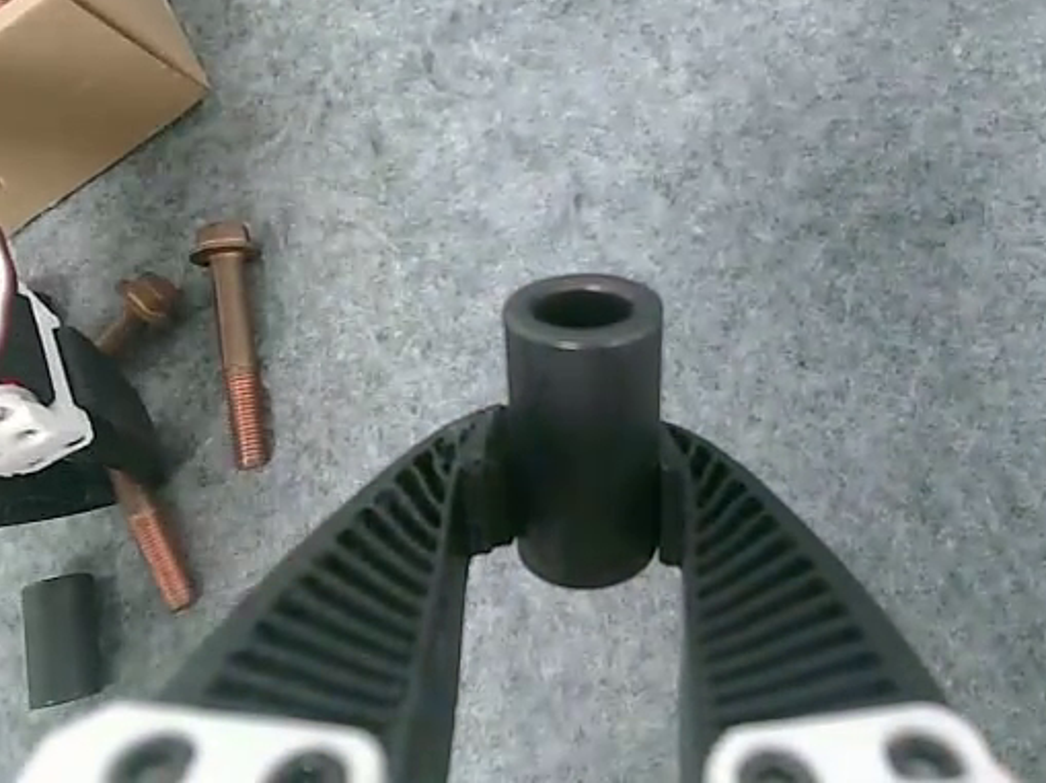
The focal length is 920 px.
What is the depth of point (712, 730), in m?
0.080
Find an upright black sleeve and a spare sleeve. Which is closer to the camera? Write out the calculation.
Upright black sleeve: pixel (580, 416), depth ~ 11.5 cm
Spare sleeve: pixel (62, 636), depth ~ 26.1 cm
Depths: 11.5 < 26.1
Closer to the camera: upright black sleeve
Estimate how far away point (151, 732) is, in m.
0.073
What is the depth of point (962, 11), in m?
0.269
